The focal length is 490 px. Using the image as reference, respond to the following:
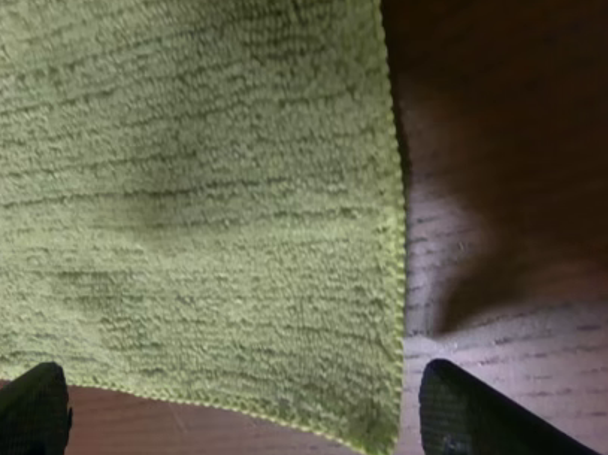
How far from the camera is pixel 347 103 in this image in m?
0.086

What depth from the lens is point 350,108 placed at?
8.6 centimetres

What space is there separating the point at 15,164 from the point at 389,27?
0.092 meters

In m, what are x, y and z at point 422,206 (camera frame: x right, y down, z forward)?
(0.022, -0.004, 0.096)

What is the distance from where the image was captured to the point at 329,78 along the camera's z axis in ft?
0.282

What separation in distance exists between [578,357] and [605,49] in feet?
0.189

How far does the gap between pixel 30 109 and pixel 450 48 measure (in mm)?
89

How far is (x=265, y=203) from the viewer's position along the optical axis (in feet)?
0.314

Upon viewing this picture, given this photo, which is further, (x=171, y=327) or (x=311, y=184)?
(x=171, y=327)

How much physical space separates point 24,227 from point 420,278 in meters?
0.099

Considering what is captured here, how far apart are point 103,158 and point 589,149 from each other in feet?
0.302

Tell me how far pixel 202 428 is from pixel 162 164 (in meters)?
0.085

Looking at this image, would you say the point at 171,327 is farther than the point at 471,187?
Yes

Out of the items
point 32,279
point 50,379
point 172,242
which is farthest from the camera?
point 32,279

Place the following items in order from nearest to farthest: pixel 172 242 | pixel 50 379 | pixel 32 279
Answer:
pixel 50 379 < pixel 172 242 < pixel 32 279

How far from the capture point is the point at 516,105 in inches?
3.31

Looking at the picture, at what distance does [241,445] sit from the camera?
141mm

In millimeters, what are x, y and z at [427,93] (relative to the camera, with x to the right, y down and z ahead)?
(21, -23, 86)

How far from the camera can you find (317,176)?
9.1 centimetres

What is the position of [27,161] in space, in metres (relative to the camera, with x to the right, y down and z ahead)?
(-0.067, -0.016, 0.110)

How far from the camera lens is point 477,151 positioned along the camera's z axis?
89 millimetres

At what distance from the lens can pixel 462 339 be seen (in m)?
0.106

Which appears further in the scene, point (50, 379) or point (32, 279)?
point (32, 279)
